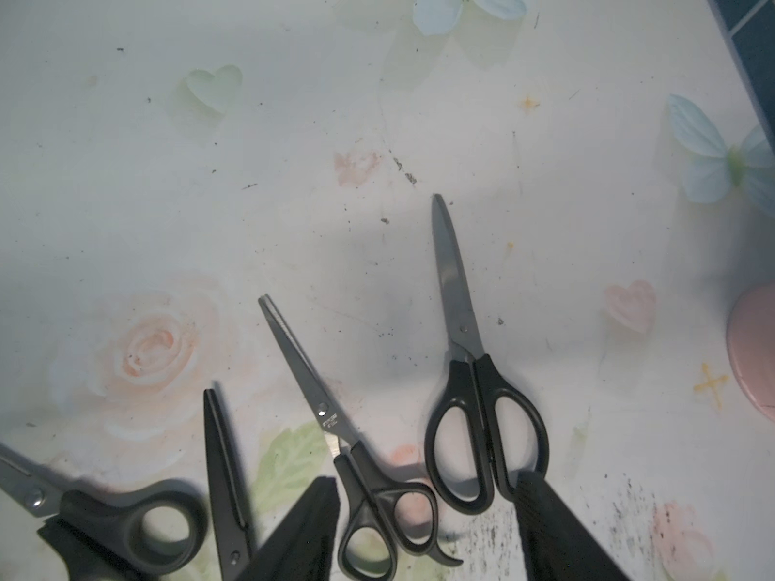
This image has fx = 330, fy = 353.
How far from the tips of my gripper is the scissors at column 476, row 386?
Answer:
9.8 cm
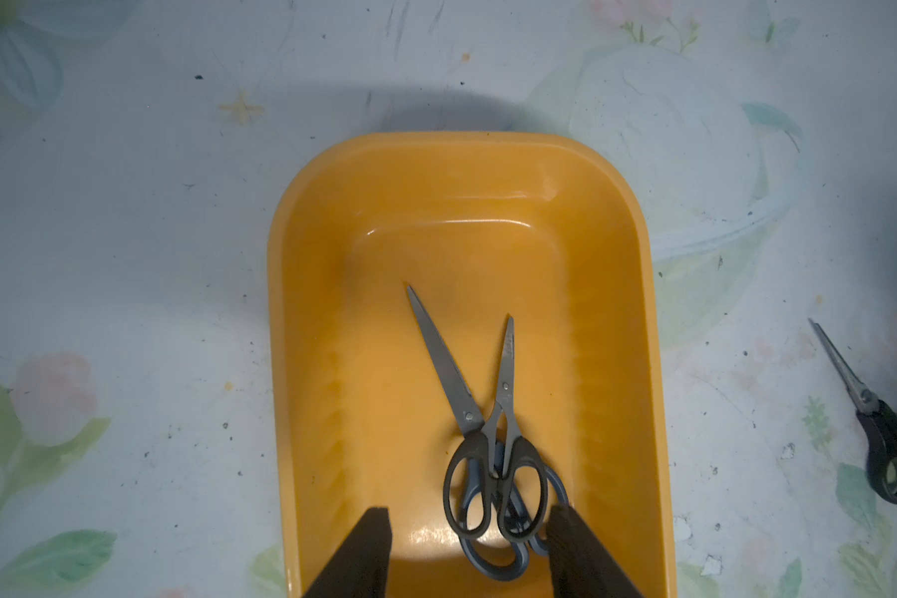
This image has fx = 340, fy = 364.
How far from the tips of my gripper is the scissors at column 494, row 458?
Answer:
10.0 cm
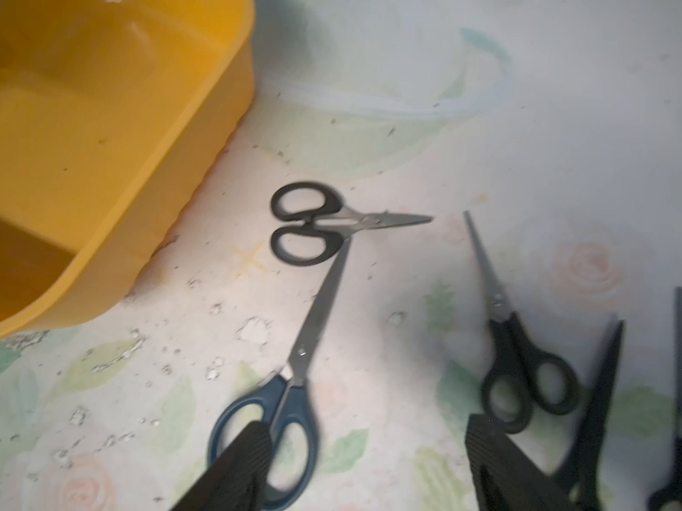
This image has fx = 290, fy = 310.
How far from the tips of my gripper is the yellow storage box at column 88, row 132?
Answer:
28.0 cm
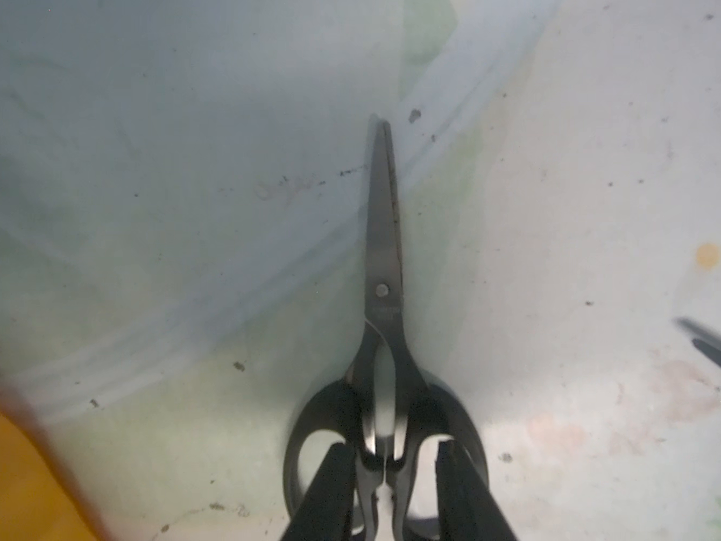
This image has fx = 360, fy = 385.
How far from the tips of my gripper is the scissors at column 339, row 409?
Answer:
1.7 cm
